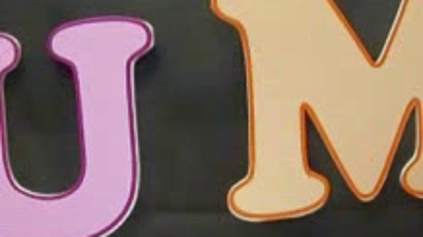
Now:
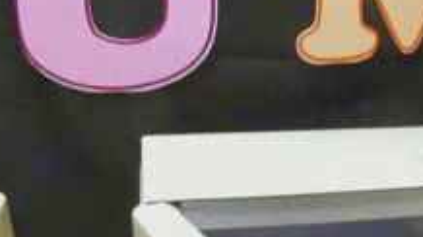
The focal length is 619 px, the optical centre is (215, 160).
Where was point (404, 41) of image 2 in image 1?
[362, 187]
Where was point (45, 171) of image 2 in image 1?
out of view
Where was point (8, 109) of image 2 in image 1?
out of view
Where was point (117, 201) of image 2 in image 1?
out of view
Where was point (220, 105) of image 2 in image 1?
out of view
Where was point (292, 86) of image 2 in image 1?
out of view
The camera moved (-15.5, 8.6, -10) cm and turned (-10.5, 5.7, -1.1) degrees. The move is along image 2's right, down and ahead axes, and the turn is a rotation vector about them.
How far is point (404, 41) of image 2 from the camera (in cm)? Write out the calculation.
In image 1: (362, 187)
Lens distortion: too large to triangulate
Depth by eye ~ 81.0 cm
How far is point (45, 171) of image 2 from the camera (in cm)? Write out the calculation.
In image 1: out of view, so can't triangulate
Depth by eye ~ 82.1 cm
